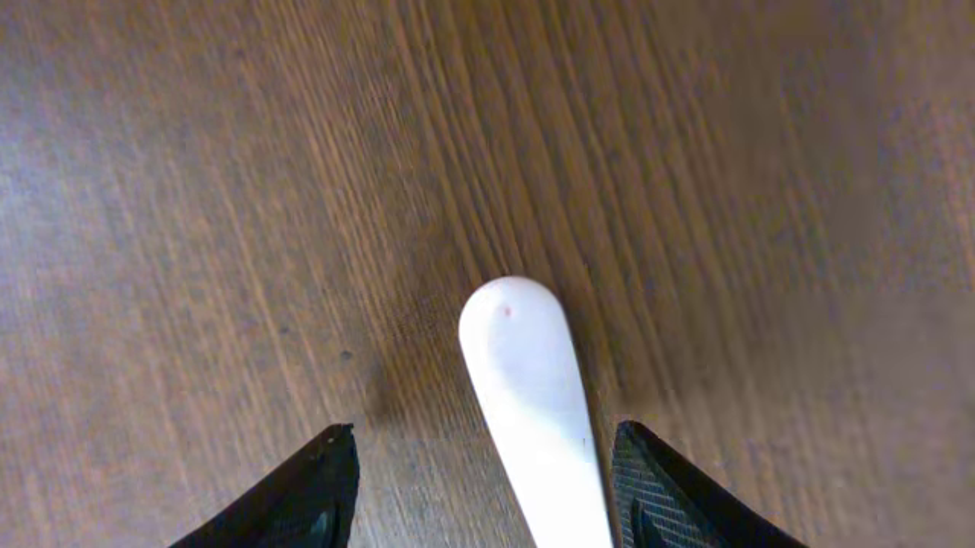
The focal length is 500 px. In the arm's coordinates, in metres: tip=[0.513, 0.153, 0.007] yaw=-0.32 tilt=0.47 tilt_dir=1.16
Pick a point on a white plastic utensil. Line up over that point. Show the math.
White plastic utensil: pixel (515, 340)
Where the gripper would land: (481, 431)
Gap right in the picture ≈ 0.007 m
Gap up in the picture ≈ 0.020 m
Picture right, in the arm's axes = (cos(yaw), sin(yaw)) = (cos(-0.32), sin(-0.32)) = (0.949, -0.315)
Picture up, in the arm's axes = (-sin(yaw), cos(yaw)) = (0.315, 0.949)
Move = gap right × picture right + gap up × picture up = 0.007 × (0.949, -0.315) + 0.020 × (0.315, 0.949) = (0.013, 0.017) m
New position = tip + move = (0.513, 0.153) + (0.013, 0.017) = (0.526, 0.170) m
Distance to move = √(0.013² + 0.017²) = 0.021 m
Lined up before the move (within 0.02 m)? 0.021 ≥ 0.02, so no
